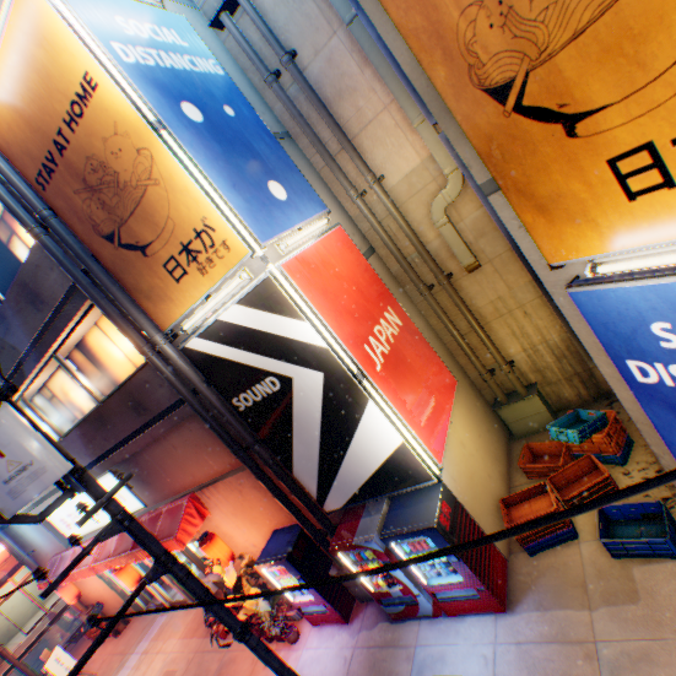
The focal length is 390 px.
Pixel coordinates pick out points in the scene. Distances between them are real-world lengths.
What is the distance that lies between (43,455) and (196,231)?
3.46 metres

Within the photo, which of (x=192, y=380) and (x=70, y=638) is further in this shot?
(x=70, y=638)

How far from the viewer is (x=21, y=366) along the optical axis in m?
9.90

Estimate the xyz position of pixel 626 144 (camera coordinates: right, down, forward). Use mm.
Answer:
(2017, -1356, 2629)

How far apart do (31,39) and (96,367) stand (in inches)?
294

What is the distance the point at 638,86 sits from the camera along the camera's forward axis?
2.35m

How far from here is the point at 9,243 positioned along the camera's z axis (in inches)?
373

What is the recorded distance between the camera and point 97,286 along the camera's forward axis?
7.51 m

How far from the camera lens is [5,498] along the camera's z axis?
4.68 metres

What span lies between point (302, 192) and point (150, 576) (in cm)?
681

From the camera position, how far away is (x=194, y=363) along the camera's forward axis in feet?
23.9

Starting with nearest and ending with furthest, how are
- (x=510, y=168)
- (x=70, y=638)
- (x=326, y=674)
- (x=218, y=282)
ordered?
(x=510, y=168) < (x=218, y=282) < (x=326, y=674) < (x=70, y=638)

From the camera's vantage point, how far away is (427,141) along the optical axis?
7376 mm

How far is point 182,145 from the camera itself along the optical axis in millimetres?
5585

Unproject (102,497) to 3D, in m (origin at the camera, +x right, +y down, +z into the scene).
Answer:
(-3.44, 2.33, 5.97)

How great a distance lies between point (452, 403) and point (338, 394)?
2.98 m

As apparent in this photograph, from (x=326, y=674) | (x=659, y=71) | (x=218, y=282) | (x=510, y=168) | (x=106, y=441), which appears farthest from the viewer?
(x=106, y=441)

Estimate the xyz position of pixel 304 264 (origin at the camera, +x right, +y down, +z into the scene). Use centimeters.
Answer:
(-53, -122, 645)

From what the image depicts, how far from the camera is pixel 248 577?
402 inches

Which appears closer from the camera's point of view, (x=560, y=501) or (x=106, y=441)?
(x=560, y=501)

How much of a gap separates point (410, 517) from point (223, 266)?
5000 mm

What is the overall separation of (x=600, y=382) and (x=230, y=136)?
896 cm

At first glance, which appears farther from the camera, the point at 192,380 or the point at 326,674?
the point at 326,674
